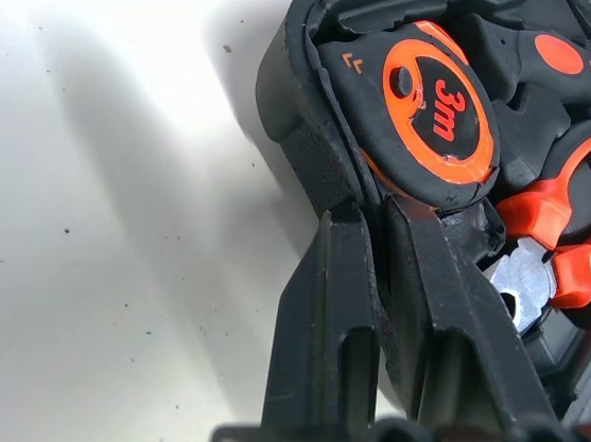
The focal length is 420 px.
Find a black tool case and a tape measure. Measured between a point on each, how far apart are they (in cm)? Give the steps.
Black tool case: pixel (357, 285), depth: about 6.6 cm
Tape measure: pixel (409, 91), depth: about 10.9 cm
Difference in the image plane: about 4.3 cm
Depth difference = 10.9 - 6.6 = 4.3 cm
Straight-line distance = sqrt(difference in the image plane^2 + depth difference^2) = sqrt(4.3^2 + 4.3^2) = 6.1 cm
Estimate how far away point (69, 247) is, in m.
0.095
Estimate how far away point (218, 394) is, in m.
0.100
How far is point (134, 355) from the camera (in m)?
0.095
